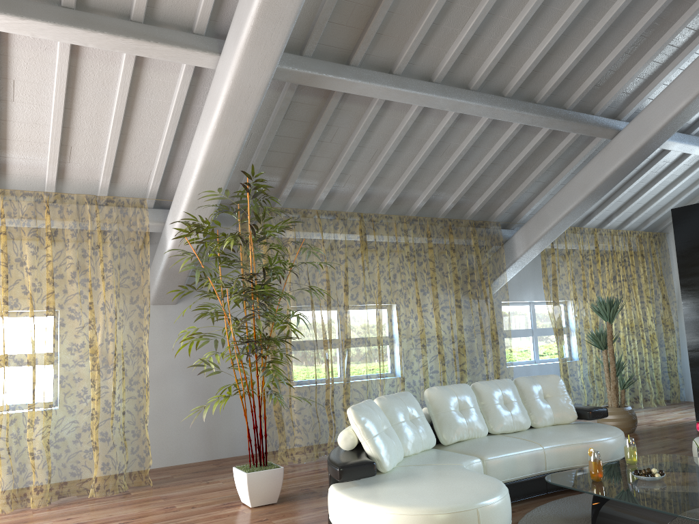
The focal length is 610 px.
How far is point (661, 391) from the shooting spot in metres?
19.3

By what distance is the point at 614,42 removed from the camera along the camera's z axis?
18.6 feet

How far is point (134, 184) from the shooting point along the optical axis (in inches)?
219

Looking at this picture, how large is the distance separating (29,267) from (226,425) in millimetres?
7039

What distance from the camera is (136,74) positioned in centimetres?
457

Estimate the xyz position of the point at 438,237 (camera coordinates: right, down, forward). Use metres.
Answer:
(1.78, -0.48, 12.09)

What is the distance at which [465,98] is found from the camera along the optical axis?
545cm

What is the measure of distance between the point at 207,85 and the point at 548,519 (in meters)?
3.98

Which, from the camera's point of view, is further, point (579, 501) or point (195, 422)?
point (195, 422)

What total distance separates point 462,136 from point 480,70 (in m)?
0.89

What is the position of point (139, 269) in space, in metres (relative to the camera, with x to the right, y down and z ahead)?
(-4.04, 0.15, 11.65)

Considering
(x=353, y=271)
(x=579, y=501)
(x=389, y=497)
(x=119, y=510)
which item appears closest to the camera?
(x=389, y=497)

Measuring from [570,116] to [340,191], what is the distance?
8.12 ft

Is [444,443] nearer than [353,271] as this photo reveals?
Yes

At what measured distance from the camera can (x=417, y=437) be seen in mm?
4215

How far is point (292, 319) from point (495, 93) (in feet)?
21.5

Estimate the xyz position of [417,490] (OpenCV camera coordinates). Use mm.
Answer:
(361, 1216, 3214)

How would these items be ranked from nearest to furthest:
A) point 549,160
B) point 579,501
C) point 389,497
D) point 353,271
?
point 389,497, point 579,501, point 549,160, point 353,271

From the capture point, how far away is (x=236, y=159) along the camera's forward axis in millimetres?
4803

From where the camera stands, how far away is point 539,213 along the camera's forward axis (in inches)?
291

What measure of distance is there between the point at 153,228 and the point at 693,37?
555 centimetres

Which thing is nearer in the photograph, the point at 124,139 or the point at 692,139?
the point at 124,139

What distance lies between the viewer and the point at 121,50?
160 inches
